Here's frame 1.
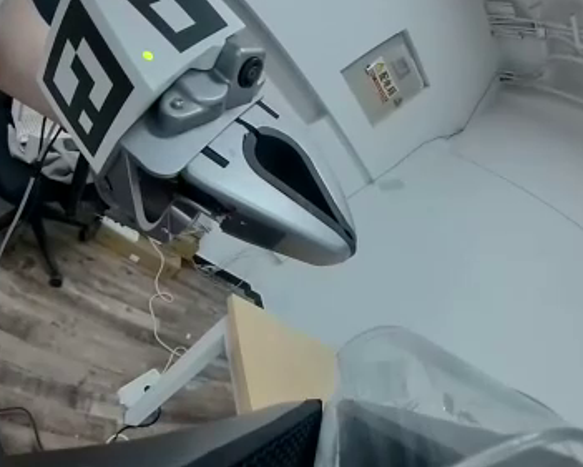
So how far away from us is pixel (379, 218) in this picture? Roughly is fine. 1.8 m
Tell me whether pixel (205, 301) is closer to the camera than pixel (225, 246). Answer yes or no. yes
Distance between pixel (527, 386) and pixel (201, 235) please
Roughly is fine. 2.0 m
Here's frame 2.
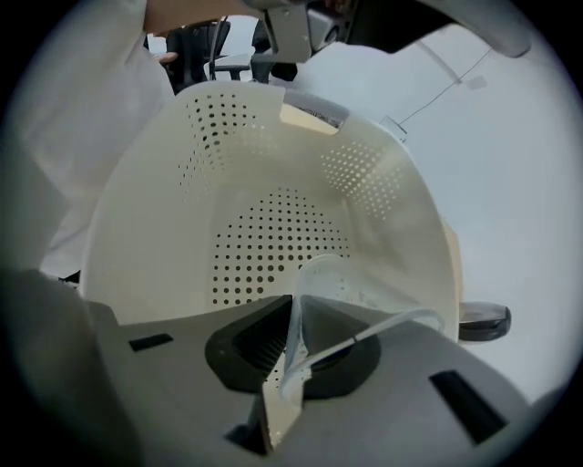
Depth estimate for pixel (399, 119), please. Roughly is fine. 0.9 m
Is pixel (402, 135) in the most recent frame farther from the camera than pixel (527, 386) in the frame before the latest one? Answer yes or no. yes
